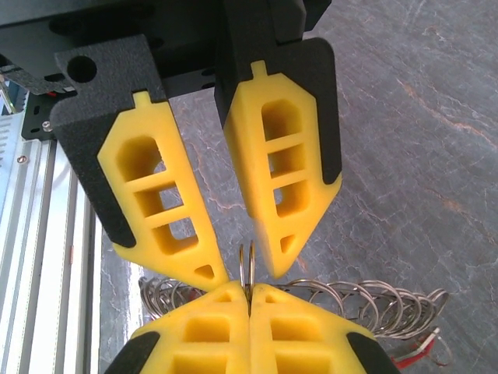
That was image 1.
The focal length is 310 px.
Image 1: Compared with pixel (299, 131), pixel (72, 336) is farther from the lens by 7.0 inches.
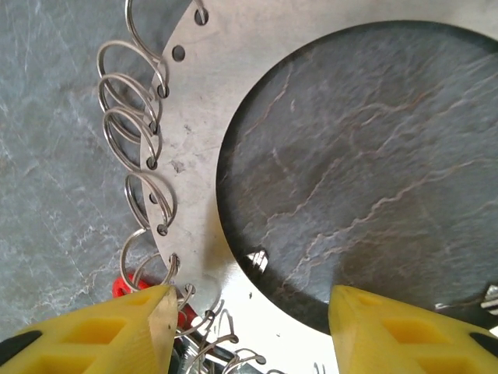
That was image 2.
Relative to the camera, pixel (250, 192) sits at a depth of 3.7 inches.
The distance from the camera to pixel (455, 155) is 2.9 inches.
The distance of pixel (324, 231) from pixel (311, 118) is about 1.3 inches.
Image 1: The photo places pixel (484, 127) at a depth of 14.1 inches.
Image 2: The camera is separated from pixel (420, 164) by 3.0 inches.
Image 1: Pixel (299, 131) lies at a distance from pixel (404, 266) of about 9.9 inches.
